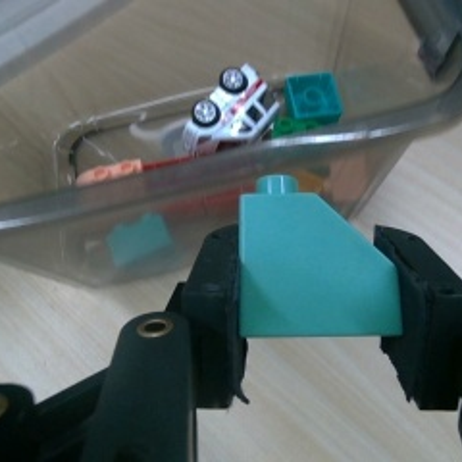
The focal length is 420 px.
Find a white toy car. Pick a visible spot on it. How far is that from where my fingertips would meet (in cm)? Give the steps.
Where the fingertips would meet: pixel (307, 255), depth ≈ 11.2 cm
White toy car: pixel (233, 116), depth ≈ 24.8 cm
Forward = object depth - fingertip depth = 24.8 - 11.2 = 13.6 cm
Right of the fingertips ≈ -3.3 cm
Down from the fingertips ≈ -7.4 cm
Straight-line distance = sqrt(forward^2 + right^2 + down^2) = sqrt(13.6^2 + (-3.3)^2 + (-7.4)^2) = 15.8 cm
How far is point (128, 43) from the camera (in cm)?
32.6
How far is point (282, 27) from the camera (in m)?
0.332
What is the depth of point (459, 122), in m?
0.146
